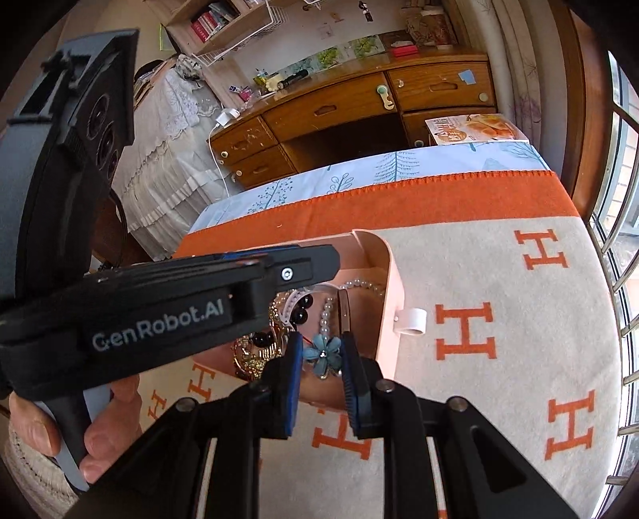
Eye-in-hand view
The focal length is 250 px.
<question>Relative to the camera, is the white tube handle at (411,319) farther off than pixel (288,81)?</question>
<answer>no</answer>
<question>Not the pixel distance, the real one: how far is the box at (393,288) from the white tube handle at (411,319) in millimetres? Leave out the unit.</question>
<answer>24</answer>
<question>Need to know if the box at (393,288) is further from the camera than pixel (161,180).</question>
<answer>no</answer>
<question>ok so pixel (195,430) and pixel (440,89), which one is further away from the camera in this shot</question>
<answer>pixel (440,89)</answer>
